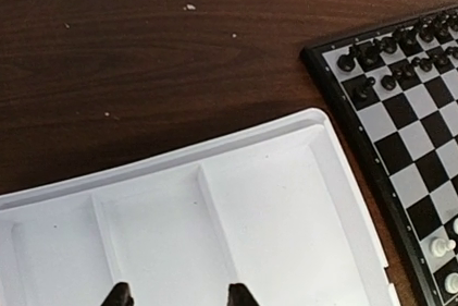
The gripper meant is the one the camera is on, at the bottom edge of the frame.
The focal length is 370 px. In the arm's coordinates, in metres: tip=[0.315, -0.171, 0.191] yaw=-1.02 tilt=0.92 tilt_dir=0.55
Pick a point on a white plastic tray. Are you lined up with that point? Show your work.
White plastic tray: at (258, 207)
Where the gripper would land if it went straight down: (178, 294)
Offset right in the image ≈ 0.062 m
Offset up in the image ≈ 0.068 m
Image right, in the arm's axes = (cos(yaw), sin(yaw)) = (cos(-1.02), sin(-1.02)) = (0.523, -0.852)
Image up, in the arm's axes = (-sin(yaw), cos(yaw)) = (0.852, 0.523)
Move = offset right × image right + offset up × image up = 0.062 × (0.523, -0.852) + 0.068 × (0.852, 0.523) = (0.090, -0.017) m
Goal = tip + move = (0.315, -0.171) + (0.090, -0.017) = (0.405, -0.188) m
Distance to move = √(0.090² + (-0.017)²) = 0.092 m
Lined up (within 0.02 m)? 0.092 ≥ 0.02, so no
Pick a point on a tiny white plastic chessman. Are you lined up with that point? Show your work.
Tiny white plastic chessman: at (456, 283)
Where the gripper would land if it went straight down: (178, 294)
Offset right in the image ≈ 0.236 m
Offset up in the image ≈ -0.017 m (measured in the arm's xy plane; from this camera angle, the point appears above the landing spot)
Image right, in the arm's axes = (cos(yaw), sin(yaw)) = (cos(-1.02), sin(-1.02)) = (0.523, -0.852)
Image up, in the arm's axes = (-sin(yaw), cos(yaw)) = (0.852, 0.523)
Move = offset right × image right + offset up × image up = 0.236 × (0.523, -0.852) + (-0.017) × (0.852, 0.523) = (0.109, -0.210) m
Goal = tip + move = (0.315, -0.171) + (0.109, -0.210) = (0.424, -0.381) m
Distance to move = √(0.109² + (-0.210)²) = 0.237 m
Lined up (within 0.02 m)? 0.237 ≥ 0.02, so no
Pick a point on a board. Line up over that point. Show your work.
Board: at (432, 137)
Where the gripper would land if it went straight down: (178, 294)
Offset right in the image ≈ 0.239 m
Offset up in the image ≈ 0.120 m
Image right, in the arm's axes = (cos(yaw), sin(yaw)) = (cos(-1.02), sin(-1.02)) = (0.523, -0.852)
Image up, in the arm's axes = (-sin(yaw), cos(yaw)) = (0.852, 0.523)
Move = offset right × image right + offset up × image up = 0.239 × (0.523, -0.852) + 0.120 × (0.852, 0.523) = (0.227, -0.141) m
Goal = tip + move = (0.315, -0.171) + (0.227, -0.141) = (0.542, -0.312) m
Distance to move = √(0.227² + (-0.141)²) = 0.267 m
Lined up already (within 0.02 m)? 0.267 ≥ 0.02, so no
